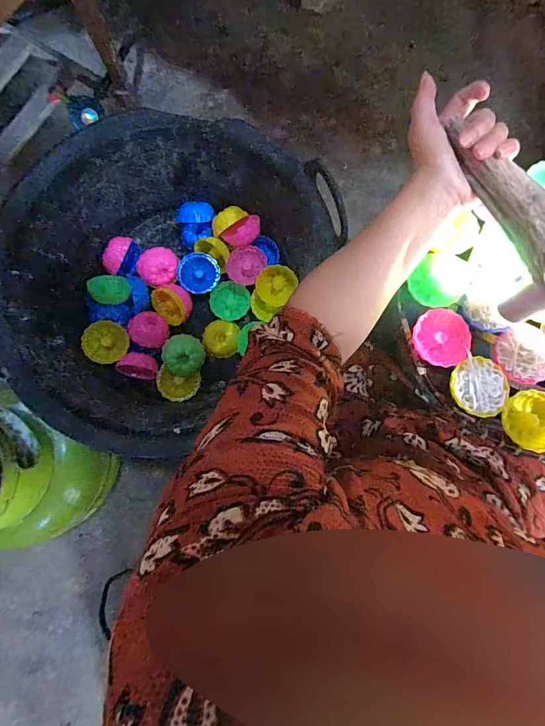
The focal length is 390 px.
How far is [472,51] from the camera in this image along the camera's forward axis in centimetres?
101.3

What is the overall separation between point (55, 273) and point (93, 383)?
0.543 feet

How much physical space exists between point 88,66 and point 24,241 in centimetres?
56.6

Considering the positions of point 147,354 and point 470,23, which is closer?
point 147,354

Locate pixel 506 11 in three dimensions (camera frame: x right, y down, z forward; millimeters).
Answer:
(622, -935, 934)

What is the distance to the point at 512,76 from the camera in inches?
39.50

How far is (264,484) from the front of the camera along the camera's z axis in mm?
224

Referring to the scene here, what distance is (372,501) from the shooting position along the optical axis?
27.7cm

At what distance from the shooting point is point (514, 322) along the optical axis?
15.74 inches

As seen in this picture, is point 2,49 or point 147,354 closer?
point 147,354

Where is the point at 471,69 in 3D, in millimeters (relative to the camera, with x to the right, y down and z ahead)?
(580, -853, 1040)

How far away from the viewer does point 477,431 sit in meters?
0.57

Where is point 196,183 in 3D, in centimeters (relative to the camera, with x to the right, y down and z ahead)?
(-11.4, -27.2, 57.2)

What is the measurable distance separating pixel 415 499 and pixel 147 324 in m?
0.44

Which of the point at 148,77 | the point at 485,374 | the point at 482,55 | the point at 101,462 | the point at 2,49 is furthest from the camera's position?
the point at 482,55

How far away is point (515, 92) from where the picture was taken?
1.01 meters

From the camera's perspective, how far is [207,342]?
1.941 ft

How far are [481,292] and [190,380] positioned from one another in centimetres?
41.6

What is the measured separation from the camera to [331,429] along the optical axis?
0.54 meters

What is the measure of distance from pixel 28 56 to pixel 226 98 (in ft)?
1.44

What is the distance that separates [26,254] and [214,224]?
0.25m

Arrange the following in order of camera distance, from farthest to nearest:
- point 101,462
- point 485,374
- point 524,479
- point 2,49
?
1. point 2,49
2. point 101,462
3. point 524,479
4. point 485,374

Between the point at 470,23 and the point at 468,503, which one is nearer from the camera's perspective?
the point at 468,503
